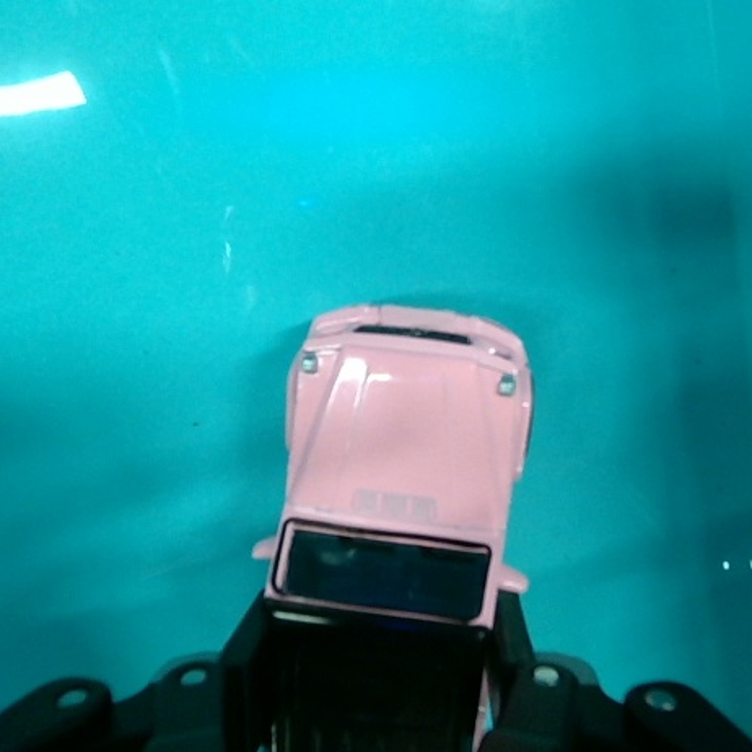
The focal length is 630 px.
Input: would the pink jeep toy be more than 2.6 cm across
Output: yes
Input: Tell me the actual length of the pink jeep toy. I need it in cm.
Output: 7.4 cm
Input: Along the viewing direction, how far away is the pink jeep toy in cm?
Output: 13.8 cm
